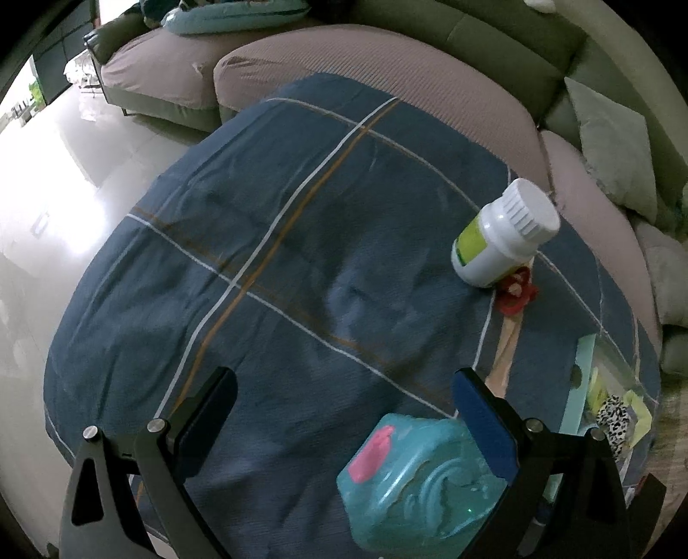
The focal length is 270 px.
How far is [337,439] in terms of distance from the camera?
15.7 centimetres

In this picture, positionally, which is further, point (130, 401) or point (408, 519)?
point (130, 401)

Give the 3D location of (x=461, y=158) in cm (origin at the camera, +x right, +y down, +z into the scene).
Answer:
(14.9, -17.4, 27.7)

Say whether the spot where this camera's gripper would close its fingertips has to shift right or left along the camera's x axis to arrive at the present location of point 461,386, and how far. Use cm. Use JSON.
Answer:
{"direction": "right", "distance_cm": 5.0}

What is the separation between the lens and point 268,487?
0.137m

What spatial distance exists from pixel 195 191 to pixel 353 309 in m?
0.162

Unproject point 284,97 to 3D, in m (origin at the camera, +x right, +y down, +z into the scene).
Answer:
(-0.071, -0.241, 0.249)

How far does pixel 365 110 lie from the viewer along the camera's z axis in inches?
10.40

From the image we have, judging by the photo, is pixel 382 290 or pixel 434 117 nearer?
pixel 382 290

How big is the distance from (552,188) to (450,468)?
576 millimetres

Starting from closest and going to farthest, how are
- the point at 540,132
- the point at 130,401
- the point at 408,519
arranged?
1. the point at 408,519
2. the point at 130,401
3. the point at 540,132

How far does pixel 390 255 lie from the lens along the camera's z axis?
0.209 m

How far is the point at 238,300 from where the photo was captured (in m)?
0.171

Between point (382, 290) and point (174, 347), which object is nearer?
point (174, 347)

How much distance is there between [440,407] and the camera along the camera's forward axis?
0.181m

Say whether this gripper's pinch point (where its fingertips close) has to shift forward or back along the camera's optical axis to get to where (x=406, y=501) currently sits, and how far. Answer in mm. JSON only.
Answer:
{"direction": "back", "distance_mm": 44}

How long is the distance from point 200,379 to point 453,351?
7.41 inches

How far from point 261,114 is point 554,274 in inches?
15.24

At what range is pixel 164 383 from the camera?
141mm

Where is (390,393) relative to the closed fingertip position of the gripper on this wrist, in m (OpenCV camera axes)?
(0.034, 0.034, 0.045)

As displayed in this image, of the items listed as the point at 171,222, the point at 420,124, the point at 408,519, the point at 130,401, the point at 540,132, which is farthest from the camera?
the point at 540,132

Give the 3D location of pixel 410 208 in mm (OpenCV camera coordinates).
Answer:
(62, -80, 226)

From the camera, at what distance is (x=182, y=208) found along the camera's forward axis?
17.6 cm

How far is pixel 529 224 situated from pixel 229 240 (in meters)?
0.214

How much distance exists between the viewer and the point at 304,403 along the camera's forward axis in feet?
0.523

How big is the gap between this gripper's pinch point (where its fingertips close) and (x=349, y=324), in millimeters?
59

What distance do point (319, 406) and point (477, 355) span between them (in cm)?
13.7
